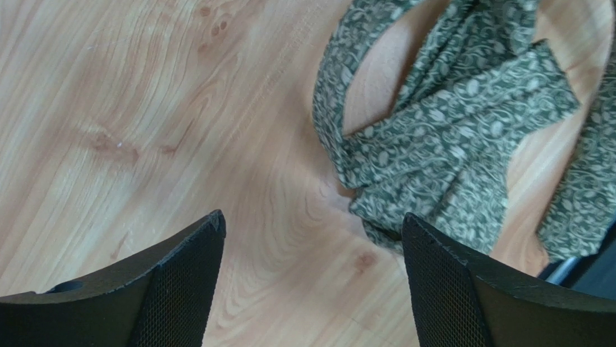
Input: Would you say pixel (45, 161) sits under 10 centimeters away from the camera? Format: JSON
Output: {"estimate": false}
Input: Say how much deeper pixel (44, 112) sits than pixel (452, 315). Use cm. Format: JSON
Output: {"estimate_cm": 11}
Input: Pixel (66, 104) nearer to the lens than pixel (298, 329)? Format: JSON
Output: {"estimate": true}
